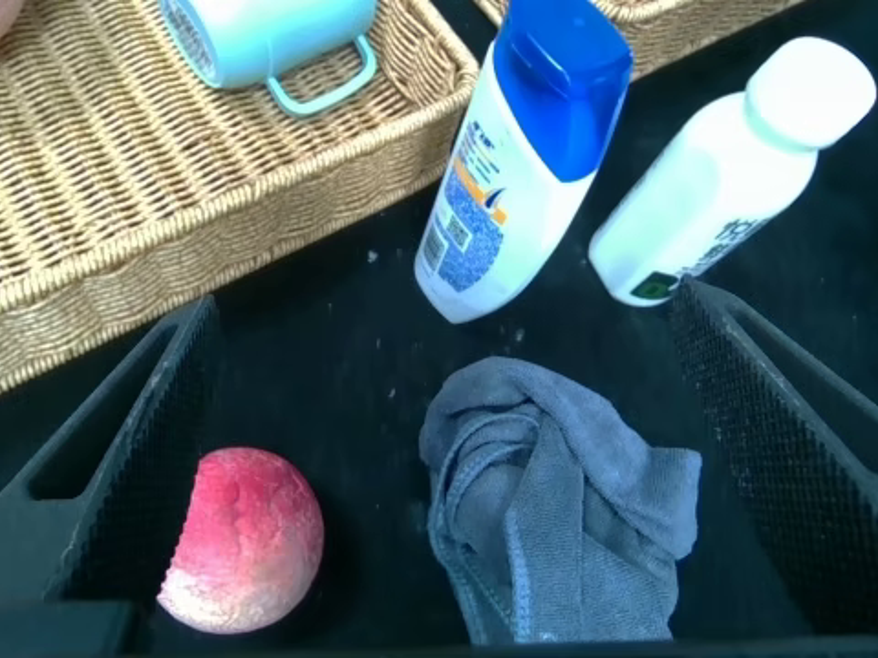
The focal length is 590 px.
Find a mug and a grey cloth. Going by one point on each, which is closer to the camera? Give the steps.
Mug: pixel (246, 39), depth ~ 29.8 cm
Grey cloth: pixel (562, 529), depth ~ 21.5 cm
Comparison: 21.5 < 29.8
Answer: grey cloth
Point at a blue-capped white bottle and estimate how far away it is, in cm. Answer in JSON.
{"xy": [558, 64], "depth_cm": 17.4}
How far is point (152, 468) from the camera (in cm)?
8.7
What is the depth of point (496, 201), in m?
0.226
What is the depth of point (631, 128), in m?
0.397
